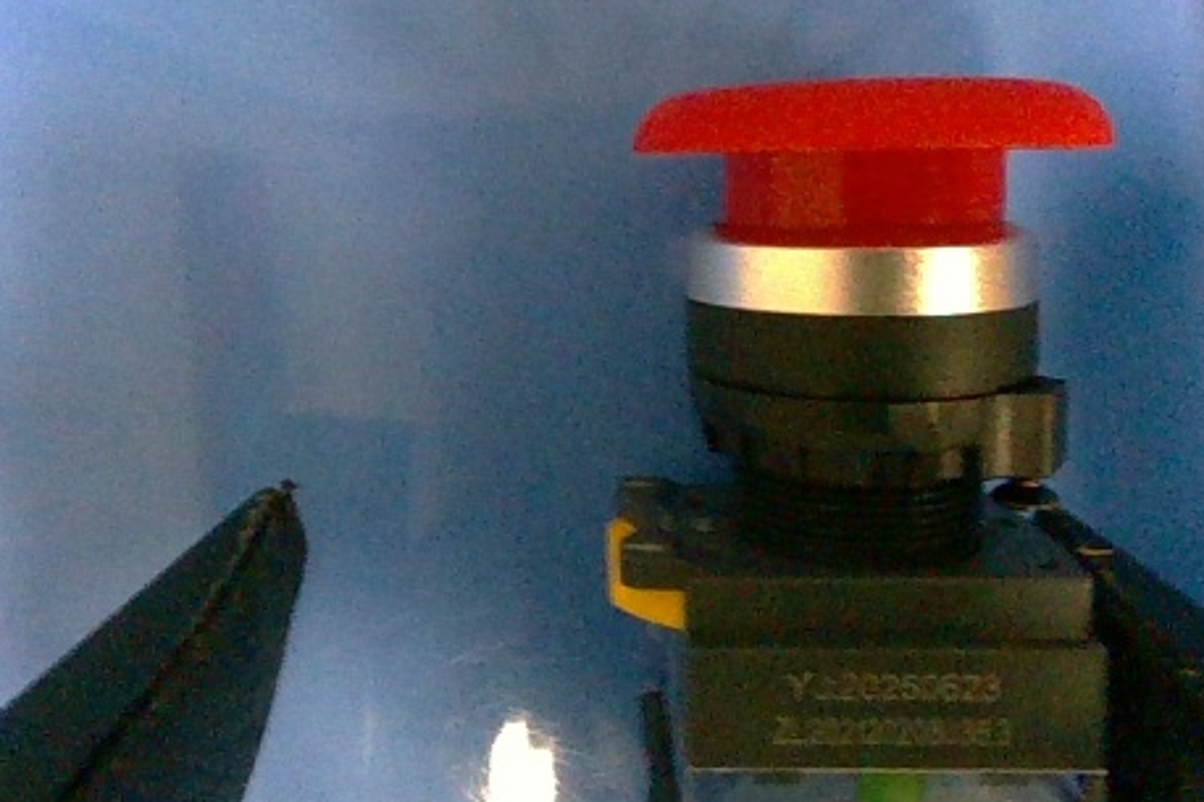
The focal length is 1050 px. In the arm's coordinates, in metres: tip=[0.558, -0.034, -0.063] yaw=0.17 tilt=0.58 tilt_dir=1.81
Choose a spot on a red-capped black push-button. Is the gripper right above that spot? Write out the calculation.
Red-capped black push-button: at (866, 422)
Where the gripper would land: (640, 496)
Error right in the picture: about 0.016 m
Error up in the picture: about 0.009 m
Picture right, in the arm's axes = (cos(yaw), sin(yaw)) = (cos(0.17), sin(0.17)) = (0.986, 0.169)
Picture up, in the arm's axes = (-sin(yaw), cos(yaw)) = (-0.169, 0.986)
Move = error right * picture right + error up * picture up = 0.016 * (0.986, 0.169) + 0.009 * (-0.169, 0.986) = (0.014, 0.012) m
Target = tip + move = (0.558, -0.034) + (0.014, 0.012) = (0.572, -0.022) m
Length of the move = sqrt(0.014^2 + 0.012^2) = 0.018 m
Lined up (within 0.02 m)? 0.018 < 0.02, so yes
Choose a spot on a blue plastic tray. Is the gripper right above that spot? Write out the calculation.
Blue plastic tray: at (237, 24)
Where the gripper would land: (640, 496)
Error right in the picture: about -0.045 m
Error up in the picture: about 0.049 m
Picture right, in the arm's axes = (cos(yaw), sin(yaw)) = (cos(0.17), sin(0.17)) = (0.986, 0.169)
Picture up, in the arm's axes = (-sin(yaw), cos(yaw)) = (-0.169, 0.986)
Move = error right * picture right + error up * picture up = -0.045 * (0.986, 0.169) + 0.049 * (-0.169, 0.986) = (-0.053, 0.041) m
Target = tip + move = (0.558, -0.034) + (-0.053, 0.041) = (0.505, 0.007) m
Length of the move = sqrt((-0.053)^2 + 0.041^2) = 0.067 m
Lined up (within 0.02 m)? 0.067 >= 0.02, so no
